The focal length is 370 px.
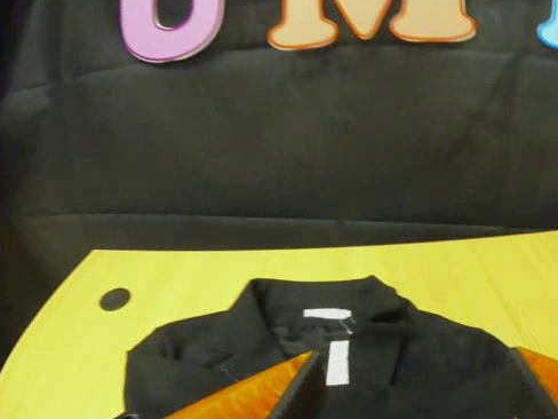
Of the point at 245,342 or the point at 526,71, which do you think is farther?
the point at 526,71

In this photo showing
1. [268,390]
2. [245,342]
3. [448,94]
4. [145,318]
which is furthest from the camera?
[448,94]

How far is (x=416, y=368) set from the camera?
0.922 feet

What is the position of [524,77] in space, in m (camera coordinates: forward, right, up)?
(0.446, 0.374, 0.249)

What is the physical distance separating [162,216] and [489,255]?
0.619m

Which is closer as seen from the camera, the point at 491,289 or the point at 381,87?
the point at 491,289

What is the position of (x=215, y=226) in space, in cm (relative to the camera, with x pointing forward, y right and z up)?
(72.4, -13.0, -3.7)

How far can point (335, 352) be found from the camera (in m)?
0.317

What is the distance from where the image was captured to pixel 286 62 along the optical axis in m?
0.547

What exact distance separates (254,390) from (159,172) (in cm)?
64.4

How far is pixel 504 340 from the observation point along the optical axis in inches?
11.13

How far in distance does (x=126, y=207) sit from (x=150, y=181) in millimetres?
103

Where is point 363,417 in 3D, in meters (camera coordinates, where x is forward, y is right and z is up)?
(0.247, 0.052, -0.192)

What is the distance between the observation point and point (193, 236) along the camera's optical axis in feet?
2.452

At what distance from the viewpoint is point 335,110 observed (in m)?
0.561

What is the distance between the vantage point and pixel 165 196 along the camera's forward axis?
0.718 meters

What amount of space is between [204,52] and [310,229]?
1.363 ft

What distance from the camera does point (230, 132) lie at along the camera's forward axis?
62.6 cm

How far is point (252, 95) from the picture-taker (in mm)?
586

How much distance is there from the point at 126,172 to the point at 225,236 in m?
0.262

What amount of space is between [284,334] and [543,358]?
10.93 inches

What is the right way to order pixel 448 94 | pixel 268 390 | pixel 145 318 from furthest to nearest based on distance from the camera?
pixel 448 94 > pixel 145 318 > pixel 268 390
